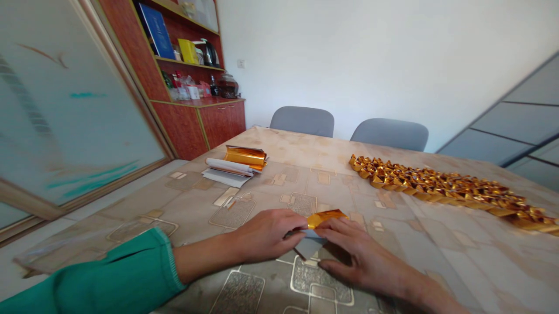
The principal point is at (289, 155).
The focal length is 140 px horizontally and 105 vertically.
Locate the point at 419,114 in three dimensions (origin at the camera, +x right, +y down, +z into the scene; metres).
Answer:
(1.537, -0.645, 1.632)

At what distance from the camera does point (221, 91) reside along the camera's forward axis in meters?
1.53

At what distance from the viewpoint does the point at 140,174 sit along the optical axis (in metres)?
1.17

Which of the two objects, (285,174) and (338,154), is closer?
(285,174)

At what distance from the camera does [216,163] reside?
1.203ft

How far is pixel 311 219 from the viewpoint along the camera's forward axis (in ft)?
0.97

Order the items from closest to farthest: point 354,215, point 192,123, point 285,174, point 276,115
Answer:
point 354,215 → point 285,174 → point 276,115 → point 192,123

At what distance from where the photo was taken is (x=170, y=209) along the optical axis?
0.28 metres

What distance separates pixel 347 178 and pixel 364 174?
0.195 feet

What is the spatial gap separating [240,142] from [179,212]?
0.39 m

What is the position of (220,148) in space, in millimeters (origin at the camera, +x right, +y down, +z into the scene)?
(-266, -33, 526)

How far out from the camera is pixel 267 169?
0.44 meters

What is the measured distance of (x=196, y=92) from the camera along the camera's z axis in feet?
4.15

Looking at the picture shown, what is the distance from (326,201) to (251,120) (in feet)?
5.94

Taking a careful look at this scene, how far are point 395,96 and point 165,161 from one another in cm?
266.2

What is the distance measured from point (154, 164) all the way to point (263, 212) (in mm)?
1655

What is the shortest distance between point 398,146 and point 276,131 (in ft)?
2.32

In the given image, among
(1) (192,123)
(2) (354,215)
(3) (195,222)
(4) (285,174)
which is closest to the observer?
(3) (195,222)

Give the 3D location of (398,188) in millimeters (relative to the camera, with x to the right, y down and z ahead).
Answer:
(315, 130, 401)

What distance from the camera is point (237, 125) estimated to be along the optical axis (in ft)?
5.51

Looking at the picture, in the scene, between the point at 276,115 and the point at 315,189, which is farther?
the point at 276,115

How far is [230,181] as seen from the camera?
36.8cm

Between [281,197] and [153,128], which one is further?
[153,128]
